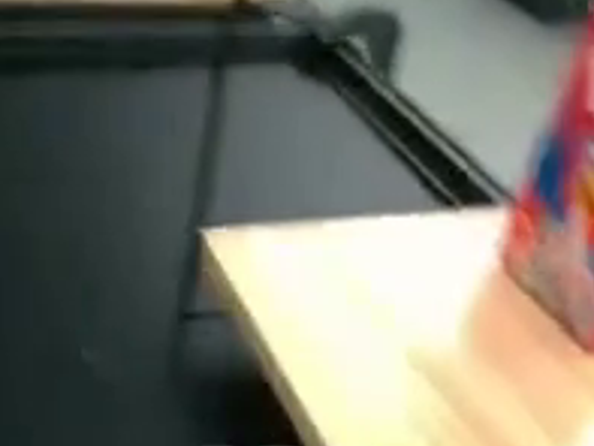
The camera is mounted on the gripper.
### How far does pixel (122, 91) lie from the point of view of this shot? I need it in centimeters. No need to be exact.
about 66 centimeters

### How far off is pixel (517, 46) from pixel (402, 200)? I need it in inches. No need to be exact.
about 118 inches

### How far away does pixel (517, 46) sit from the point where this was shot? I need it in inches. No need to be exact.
about 137 inches

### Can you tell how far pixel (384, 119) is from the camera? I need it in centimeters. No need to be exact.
about 68 centimeters

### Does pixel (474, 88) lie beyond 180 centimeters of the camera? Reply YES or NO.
YES

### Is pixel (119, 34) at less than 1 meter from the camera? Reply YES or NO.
YES

